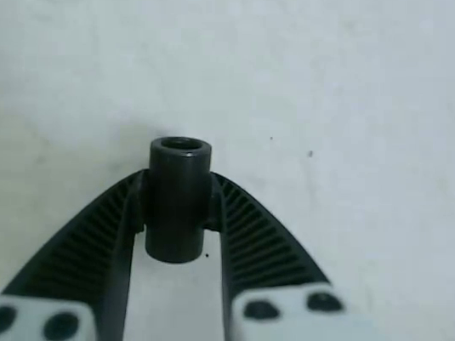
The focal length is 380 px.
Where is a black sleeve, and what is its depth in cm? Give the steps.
Position in the image: (176, 203)
Edge pixels: (177, 137), (177, 263)
Size in the image = 263 − 137 = 126 px
True size ≈ 4.1 cm
Depth = focal length × true size ÷ size in the image = 380 × 4.1 ÷ 126 = 12.4 cm
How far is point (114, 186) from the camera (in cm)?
12.1
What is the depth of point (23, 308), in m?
0.075
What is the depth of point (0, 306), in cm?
7.5
